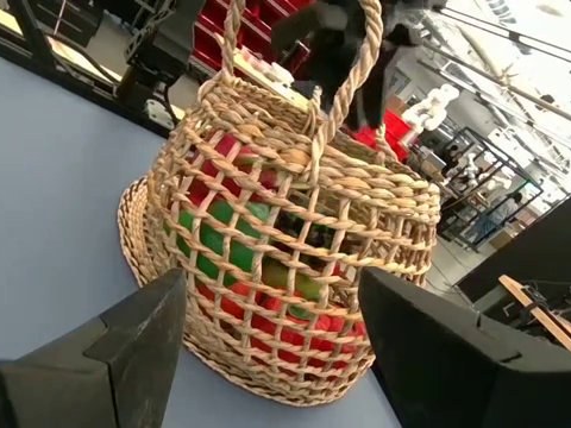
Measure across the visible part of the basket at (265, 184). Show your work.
Real size: about 30.1 cm
Edge pixels: (217, 370), (381, 30)
Apparent size = sqrt((381 - 217)^2 + (370 - 30)^2) = 377 px
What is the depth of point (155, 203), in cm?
34.4
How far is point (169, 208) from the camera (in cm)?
32.9
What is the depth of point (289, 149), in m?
0.276
